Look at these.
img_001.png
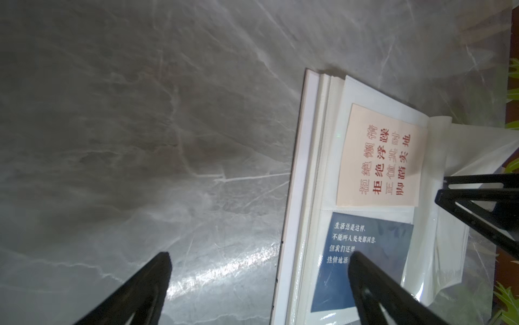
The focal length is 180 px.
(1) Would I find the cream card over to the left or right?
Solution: Right
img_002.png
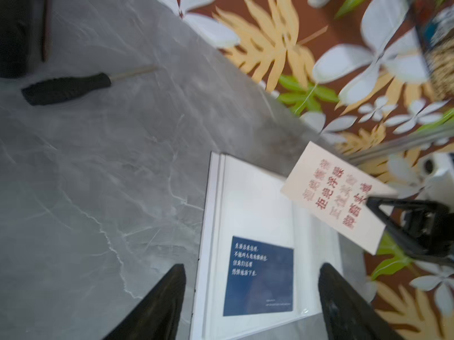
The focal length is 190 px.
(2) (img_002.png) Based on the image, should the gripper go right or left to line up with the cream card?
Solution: Right
